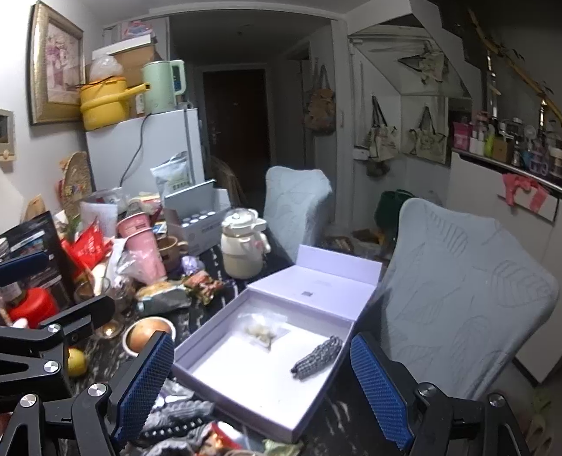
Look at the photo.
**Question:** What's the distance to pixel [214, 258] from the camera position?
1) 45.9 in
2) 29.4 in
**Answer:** 2

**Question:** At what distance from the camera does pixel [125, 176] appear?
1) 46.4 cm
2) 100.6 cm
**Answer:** 2

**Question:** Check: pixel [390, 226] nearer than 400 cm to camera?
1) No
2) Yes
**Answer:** 2

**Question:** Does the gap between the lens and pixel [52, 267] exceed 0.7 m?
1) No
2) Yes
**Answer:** 1

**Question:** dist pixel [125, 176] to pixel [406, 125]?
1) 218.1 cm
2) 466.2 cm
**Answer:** 1

